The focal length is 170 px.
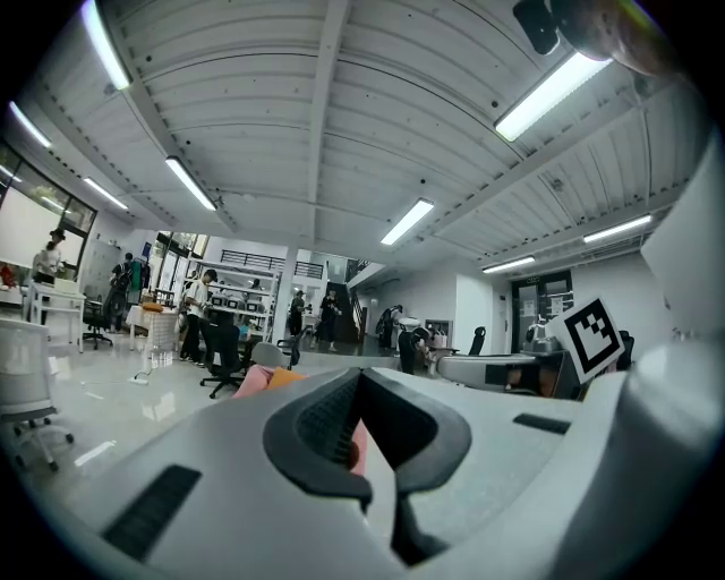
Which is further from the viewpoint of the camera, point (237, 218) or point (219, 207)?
point (237, 218)

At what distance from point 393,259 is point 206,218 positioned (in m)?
4.458

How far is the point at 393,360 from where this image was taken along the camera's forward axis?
3.960 m

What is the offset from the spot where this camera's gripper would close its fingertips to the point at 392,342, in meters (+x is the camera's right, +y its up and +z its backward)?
(0.968, -1.643, -4.935)

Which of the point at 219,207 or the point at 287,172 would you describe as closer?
the point at 287,172

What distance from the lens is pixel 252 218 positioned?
2991 mm

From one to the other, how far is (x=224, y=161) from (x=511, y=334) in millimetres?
7451

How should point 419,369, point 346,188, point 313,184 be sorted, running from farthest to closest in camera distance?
point 419,369 > point 346,188 > point 313,184

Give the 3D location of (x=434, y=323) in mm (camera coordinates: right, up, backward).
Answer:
(1841, -901, -4024)

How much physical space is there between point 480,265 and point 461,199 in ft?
8.283

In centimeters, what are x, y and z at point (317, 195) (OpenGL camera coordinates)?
(-63.4, 136.7, -231.8)

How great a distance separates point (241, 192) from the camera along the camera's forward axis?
7.190 ft

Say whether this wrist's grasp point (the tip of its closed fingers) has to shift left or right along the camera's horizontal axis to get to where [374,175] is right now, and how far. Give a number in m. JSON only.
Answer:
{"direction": "right", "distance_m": 0.159}

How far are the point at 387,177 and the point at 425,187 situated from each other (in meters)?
0.505

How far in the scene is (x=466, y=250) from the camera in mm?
3465

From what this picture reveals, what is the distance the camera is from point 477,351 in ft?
7.198

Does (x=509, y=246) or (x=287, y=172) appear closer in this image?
(x=287, y=172)

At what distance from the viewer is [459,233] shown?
286.0cm

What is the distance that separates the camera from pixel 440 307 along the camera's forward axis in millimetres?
3977

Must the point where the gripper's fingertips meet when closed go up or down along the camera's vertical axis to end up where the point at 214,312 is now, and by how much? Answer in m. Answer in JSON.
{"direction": "down", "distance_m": 0.201}

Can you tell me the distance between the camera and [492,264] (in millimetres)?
3477

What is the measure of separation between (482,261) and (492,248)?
2.163ft

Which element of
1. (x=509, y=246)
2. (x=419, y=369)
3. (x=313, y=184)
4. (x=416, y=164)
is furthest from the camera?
(x=419, y=369)

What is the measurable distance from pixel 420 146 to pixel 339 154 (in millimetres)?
864

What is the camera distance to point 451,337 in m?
3.500

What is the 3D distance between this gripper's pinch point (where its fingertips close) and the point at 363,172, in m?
2.244

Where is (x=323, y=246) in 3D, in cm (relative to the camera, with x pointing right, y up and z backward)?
(-85.6, 94.7, -382.8)
